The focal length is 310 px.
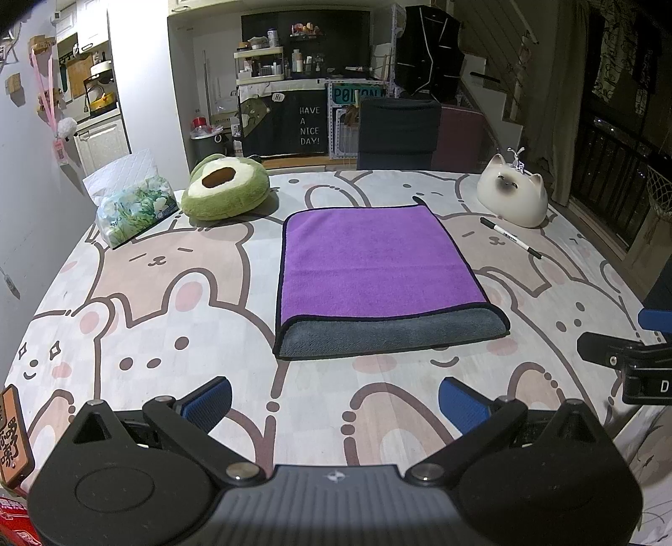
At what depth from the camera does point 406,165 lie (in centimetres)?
133.9

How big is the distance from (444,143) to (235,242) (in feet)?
6.143

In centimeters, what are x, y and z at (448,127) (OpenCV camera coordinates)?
(75.1, -119.1, 173.5)

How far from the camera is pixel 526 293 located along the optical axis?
438 mm

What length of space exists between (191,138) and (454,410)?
244.1cm

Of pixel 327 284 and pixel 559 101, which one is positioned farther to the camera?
pixel 559 101

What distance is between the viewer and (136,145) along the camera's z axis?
1702 millimetres

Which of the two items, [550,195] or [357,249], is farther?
[550,195]

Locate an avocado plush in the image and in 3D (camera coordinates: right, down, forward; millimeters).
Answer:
(225, 187), at (-197, -215, 508)

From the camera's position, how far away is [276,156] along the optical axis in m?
2.100

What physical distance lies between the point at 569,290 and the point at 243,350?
539mm

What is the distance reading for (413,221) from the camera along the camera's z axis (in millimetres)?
559

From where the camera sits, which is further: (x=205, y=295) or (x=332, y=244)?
(x=332, y=244)

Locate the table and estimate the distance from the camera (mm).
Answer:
(126, 294), 427 mm

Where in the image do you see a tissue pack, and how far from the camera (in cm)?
[130,202], 51.4 cm

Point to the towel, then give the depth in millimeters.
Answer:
(378, 268), 461 millimeters

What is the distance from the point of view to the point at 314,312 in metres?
0.399

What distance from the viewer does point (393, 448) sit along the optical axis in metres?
0.283

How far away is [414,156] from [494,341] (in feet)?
3.950

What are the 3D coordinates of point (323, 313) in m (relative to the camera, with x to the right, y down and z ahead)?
(-0.015, 0.007, 0.397)

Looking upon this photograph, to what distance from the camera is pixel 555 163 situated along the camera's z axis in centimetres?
224.9
